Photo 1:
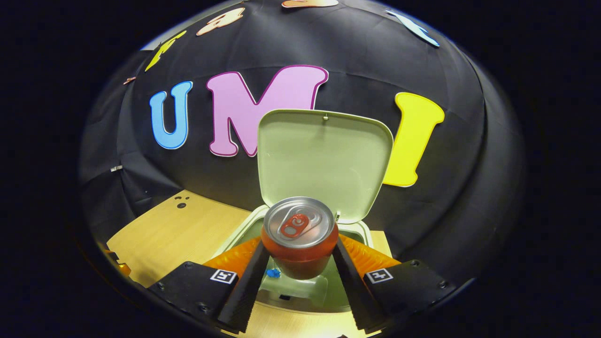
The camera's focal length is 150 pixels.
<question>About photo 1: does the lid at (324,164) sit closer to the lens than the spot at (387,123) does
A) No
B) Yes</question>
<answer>B</answer>
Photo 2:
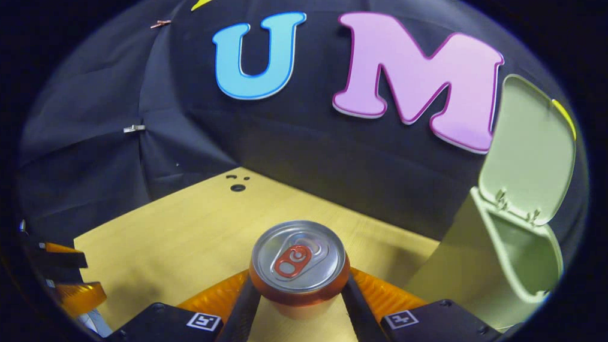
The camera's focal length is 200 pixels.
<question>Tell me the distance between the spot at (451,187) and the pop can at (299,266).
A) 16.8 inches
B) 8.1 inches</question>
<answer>A</answer>
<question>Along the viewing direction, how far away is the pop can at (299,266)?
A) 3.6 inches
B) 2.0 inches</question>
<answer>A</answer>
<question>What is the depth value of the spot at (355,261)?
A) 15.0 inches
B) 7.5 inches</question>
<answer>A</answer>
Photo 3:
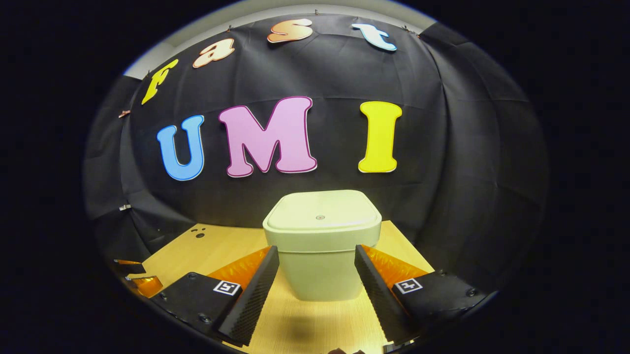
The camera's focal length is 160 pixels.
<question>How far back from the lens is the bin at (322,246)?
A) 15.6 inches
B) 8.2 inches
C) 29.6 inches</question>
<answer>B</answer>
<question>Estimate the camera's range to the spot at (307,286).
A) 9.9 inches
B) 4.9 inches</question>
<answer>A</answer>
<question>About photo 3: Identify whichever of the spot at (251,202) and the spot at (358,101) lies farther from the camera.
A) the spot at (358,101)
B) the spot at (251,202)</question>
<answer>B</answer>
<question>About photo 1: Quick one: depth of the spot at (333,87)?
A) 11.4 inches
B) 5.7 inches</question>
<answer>A</answer>
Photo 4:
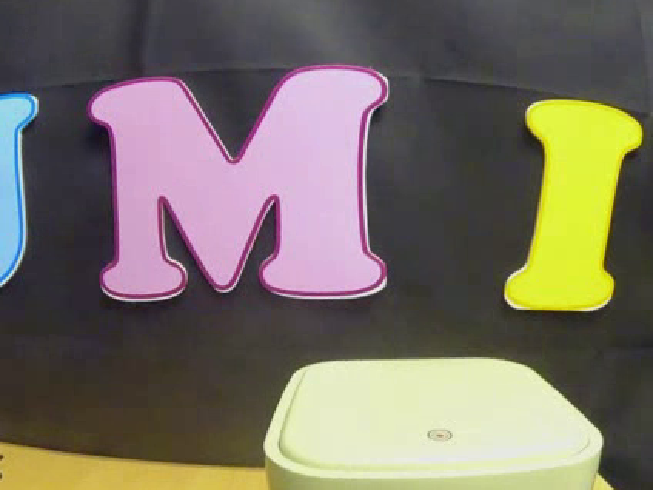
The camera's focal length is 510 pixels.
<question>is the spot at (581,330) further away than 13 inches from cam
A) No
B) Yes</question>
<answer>B</answer>
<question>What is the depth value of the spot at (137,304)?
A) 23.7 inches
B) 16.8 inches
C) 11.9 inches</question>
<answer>A</answer>
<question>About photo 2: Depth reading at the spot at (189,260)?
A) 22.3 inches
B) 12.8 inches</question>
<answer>B</answer>
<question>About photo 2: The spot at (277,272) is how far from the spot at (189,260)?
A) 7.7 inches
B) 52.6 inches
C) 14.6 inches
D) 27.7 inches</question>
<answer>C</answer>
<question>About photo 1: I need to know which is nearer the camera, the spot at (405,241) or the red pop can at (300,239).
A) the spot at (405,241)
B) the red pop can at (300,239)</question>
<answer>B</answer>
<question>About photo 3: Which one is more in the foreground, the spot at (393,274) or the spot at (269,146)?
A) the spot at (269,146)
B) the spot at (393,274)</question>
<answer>B</answer>
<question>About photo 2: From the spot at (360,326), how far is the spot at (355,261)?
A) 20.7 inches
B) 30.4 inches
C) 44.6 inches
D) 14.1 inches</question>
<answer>D</answer>
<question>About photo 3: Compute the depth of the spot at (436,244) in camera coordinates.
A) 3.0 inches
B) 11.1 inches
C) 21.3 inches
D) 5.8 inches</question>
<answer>C</answer>
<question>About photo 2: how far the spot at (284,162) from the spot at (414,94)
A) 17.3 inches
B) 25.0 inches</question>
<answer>A</answer>
